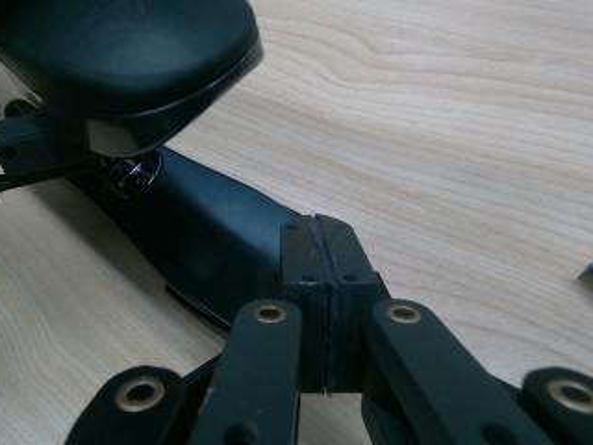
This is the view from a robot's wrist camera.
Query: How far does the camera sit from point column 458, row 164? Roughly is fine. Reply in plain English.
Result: The distance from the camera to point column 458, row 164 is 0.16 m.
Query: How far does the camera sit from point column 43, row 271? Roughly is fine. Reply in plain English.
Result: The distance from the camera to point column 43, row 271 is 0.17 m.
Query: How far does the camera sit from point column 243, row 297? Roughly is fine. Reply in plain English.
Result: The distance from the camera to point column 243, row 297 is 0.11 m.
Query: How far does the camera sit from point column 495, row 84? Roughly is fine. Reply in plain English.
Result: The distance from the camera to point column 495, row 84 is 0.18 m.
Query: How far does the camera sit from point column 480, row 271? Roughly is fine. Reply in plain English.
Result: The distance from the camera to point column 480, row 271 is 0.13 m.
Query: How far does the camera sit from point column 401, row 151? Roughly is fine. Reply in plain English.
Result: The distance from the camera to point column 401, row 151 is 0.17 m.
